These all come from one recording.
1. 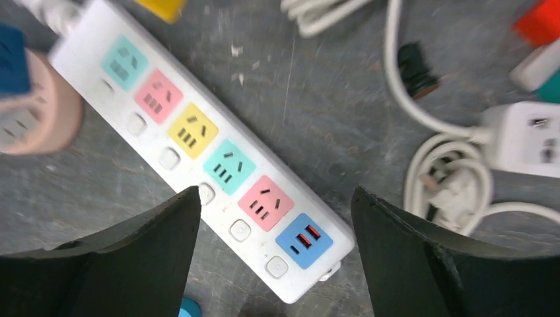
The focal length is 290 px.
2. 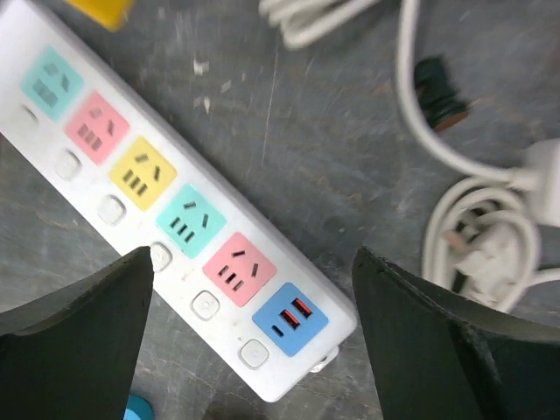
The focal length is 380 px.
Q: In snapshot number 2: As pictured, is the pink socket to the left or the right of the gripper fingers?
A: Left.
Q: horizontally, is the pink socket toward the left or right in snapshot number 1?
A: Left.
